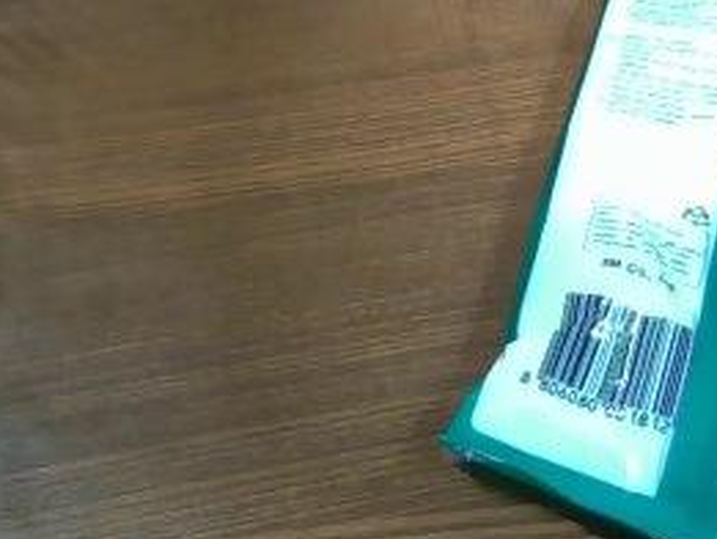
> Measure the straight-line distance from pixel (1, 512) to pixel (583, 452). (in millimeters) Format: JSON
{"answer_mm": 155}
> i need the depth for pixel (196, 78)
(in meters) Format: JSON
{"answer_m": 0.34}
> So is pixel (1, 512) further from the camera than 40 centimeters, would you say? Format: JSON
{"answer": false}
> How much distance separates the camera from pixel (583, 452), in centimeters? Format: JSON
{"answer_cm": 23}
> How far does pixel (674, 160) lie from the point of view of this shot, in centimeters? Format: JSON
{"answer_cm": 28}
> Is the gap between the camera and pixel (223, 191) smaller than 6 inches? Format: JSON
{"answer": false}
